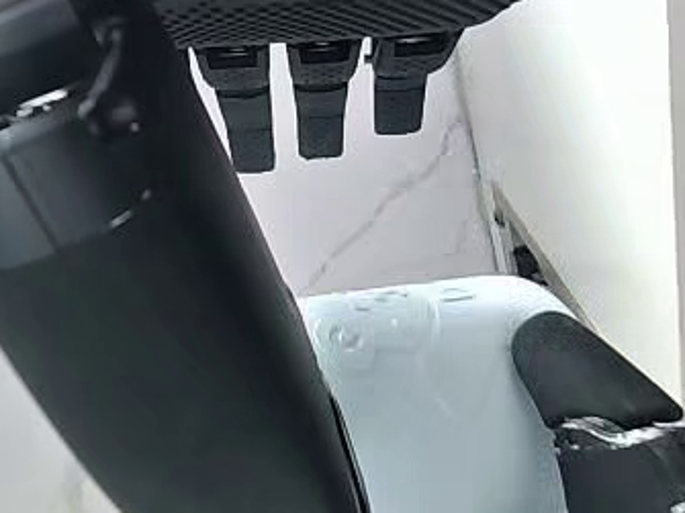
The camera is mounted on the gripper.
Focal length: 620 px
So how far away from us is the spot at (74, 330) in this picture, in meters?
Looks like 0.06 meters.
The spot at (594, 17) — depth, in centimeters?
The camera is 36 centimeters from the spot at (594, 17).
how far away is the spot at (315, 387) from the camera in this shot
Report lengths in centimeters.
9 centimeters, roughly.
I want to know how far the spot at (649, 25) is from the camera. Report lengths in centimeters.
30 centimeters.
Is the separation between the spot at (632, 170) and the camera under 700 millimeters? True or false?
true
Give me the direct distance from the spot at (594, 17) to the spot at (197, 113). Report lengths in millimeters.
approx 350 millimeters
